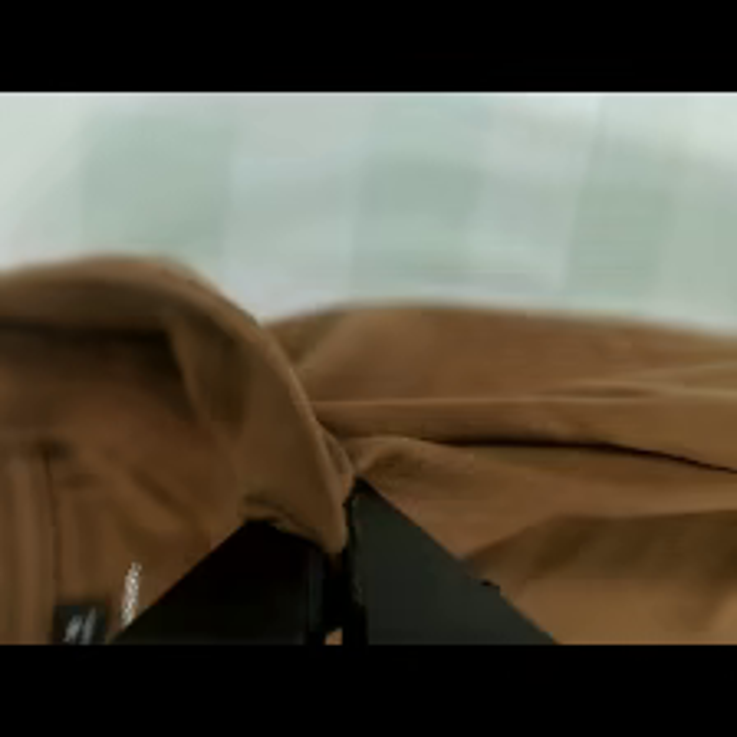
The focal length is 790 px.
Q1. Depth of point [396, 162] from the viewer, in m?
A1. Approximately 0.227 meters

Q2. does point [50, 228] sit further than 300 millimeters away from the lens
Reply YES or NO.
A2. NO

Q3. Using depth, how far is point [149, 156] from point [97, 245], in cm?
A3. Approximately 2.7 centimeters

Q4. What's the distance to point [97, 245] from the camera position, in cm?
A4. Approximately 20.7 centimeters

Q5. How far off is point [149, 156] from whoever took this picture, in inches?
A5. Approximately 8.0 inches

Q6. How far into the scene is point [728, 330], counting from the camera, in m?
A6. Approximately 0.290 meters

